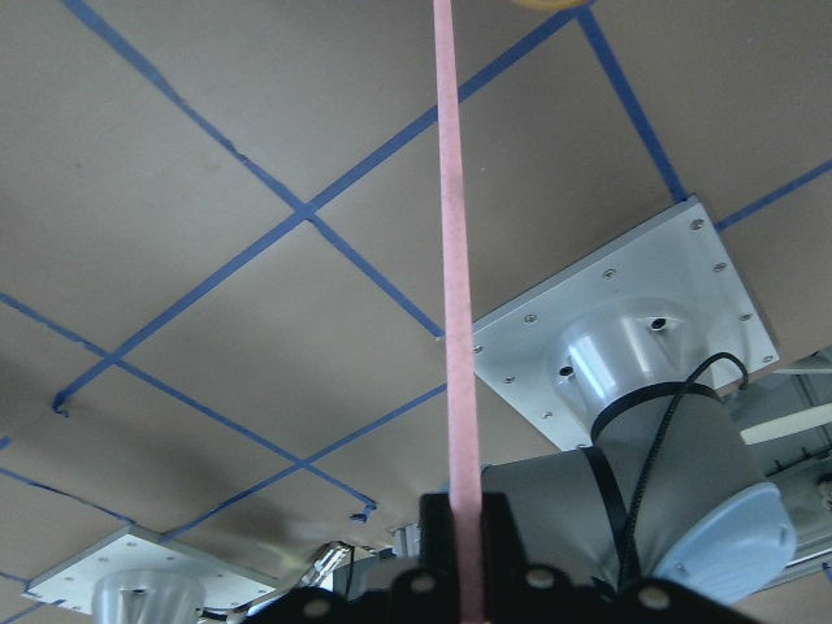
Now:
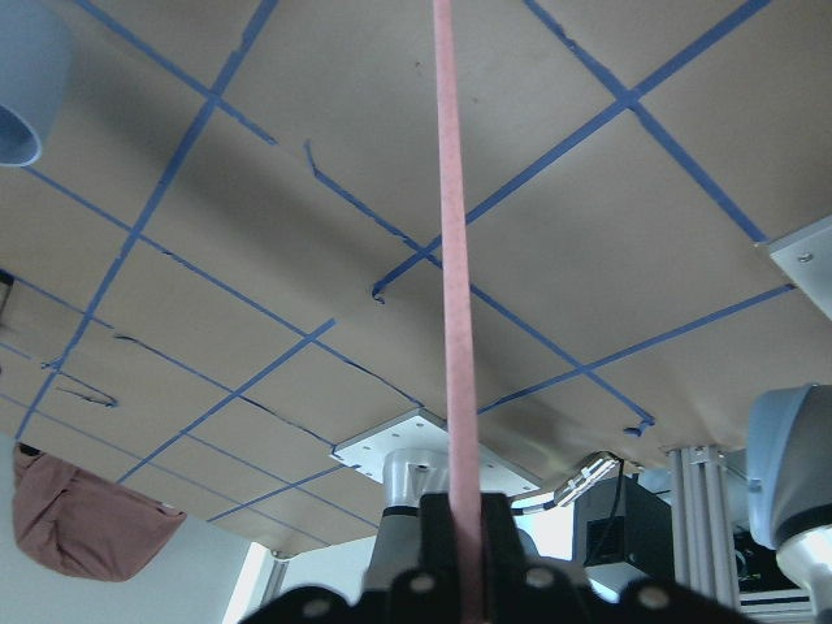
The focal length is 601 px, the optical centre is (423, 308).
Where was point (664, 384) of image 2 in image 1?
[381, 468]
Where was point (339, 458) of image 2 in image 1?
[36, 595]
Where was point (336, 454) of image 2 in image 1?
[30, 592]
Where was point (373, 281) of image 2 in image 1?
[52, 393]
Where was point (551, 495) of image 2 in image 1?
hidden
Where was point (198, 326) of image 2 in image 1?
out of view
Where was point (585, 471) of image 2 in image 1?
[318, 564]
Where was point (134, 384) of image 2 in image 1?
out of view
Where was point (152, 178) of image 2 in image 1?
out of view
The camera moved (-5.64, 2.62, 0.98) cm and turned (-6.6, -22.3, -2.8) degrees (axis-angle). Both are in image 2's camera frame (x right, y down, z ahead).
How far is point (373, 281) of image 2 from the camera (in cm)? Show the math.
Match in image 1: (52, 393)
Lens distortion: small
Corrected for the turn = (52, 393) rotated by (6.6, 22.3, 2.8) degrees = (324, 305)
Shift in x = 324 - 373 = -49 px
Pixels from centre = 324 - 423 = -99 px
Depth = (focal length * move right - pixels from centre * move ahead) / shift = (601 * (-5.64) - (-99) * 0.98) / (-49) = (-3389.64 - (-97.02)) / (-49) = -3292.62 / (-49) = 67.2 cm
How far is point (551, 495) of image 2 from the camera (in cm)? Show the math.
Match in image 1: hidden, so can't triangulate
Depth: about 98.3 cm
